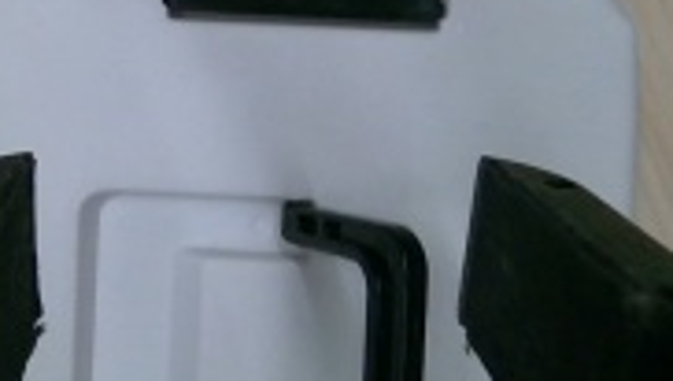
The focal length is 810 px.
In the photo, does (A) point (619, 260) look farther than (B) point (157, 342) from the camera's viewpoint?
No

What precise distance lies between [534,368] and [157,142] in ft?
0.454

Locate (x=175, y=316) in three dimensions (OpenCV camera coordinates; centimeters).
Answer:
(-4.7, 3.7, 23.1)

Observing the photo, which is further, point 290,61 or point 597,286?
point 290,61

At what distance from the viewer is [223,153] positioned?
0.216 metres

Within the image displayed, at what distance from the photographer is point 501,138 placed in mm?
245

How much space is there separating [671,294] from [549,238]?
0.014 m

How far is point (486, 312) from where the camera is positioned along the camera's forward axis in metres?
0.104

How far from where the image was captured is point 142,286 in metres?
0.228

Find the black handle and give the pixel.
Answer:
[390, 353]

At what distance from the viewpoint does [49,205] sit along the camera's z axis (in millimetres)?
204

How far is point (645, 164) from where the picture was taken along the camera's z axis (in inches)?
10.09

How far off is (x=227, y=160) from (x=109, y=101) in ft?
0.118

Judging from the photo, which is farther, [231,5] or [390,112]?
[390,112]

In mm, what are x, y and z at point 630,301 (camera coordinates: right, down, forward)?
(25, 9, 76)

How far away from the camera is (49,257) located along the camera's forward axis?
20.8 cm

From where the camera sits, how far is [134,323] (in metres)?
0.229

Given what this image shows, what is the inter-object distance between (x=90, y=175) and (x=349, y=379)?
3.81 inches
